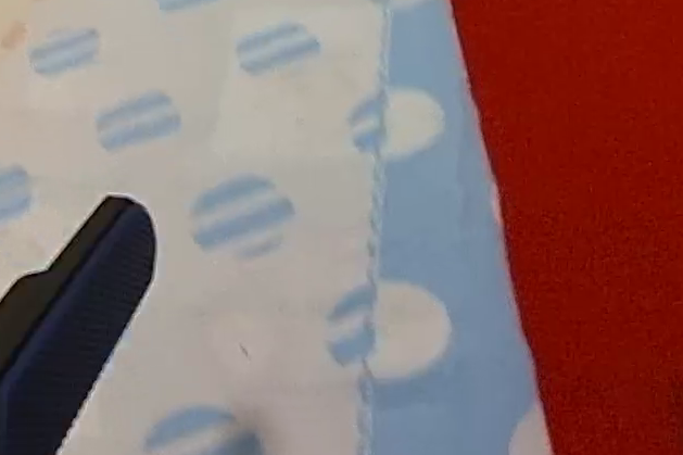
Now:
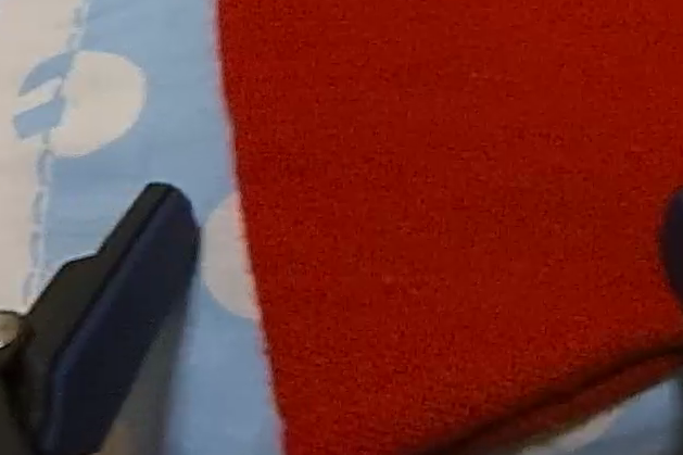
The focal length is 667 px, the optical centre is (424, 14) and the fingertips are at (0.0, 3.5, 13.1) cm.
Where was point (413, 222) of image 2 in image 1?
[679, 428]
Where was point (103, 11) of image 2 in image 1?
[394, 244]
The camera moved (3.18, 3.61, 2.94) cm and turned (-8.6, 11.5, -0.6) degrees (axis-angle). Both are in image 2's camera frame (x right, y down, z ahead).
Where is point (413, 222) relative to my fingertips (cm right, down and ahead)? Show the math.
Same point in image 1: (679, 428)
Lens distortion: too large to triangulate
Depth by eye ≈ 10.9 cm
Right of the camera = (x − centre x) × depth / focal length = (413 − 424) × 10.9 / 667 = -0.2 cm
Down from the camera = (y − centre y) × depth / focal length = (222 − 14) × 10.9 / 667 = 3.4 cm
Offset = (right, down, depth) − fingertips = (-0.2, 3.4, 10.9) − (0.0, 3.5, 13.1) = (-0.2, -0.1, -2.2) cm
Between the fingers? yes
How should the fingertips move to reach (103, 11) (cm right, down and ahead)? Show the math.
Same point in image 1: (394, 244)
Lens distortion: too large to triangulate
Depth by eye ≈ 14.4 cm
Right of the camera ≈ -7.5 cm
Down from the camera ≈ -0.1 cm
Offset = (right, down, depth) − fingertips = (-7.5, -0.1, 14.4) − (0.0, 3.5, 13.1) = (-7.5, -3.6, 1.3) cm
Between the fingers? no
